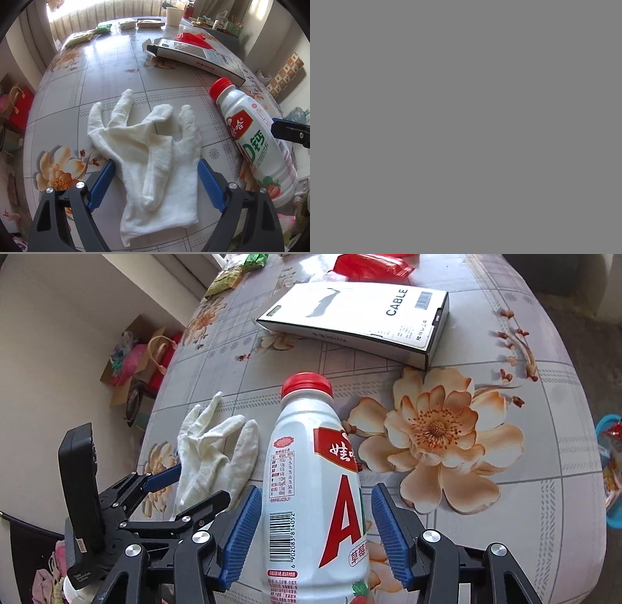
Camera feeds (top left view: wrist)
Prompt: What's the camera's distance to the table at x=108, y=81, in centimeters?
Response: around 17.1cm

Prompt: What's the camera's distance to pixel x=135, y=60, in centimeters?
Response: around 19.9cm

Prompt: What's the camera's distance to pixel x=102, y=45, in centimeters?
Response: around 23.1cm

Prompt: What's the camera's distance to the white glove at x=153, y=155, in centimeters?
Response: around 11.4cm

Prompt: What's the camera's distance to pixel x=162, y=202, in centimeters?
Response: around 10.1cm

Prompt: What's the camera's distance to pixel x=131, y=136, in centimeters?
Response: around 11.9cm

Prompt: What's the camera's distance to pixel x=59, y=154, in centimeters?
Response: around 11.5cm

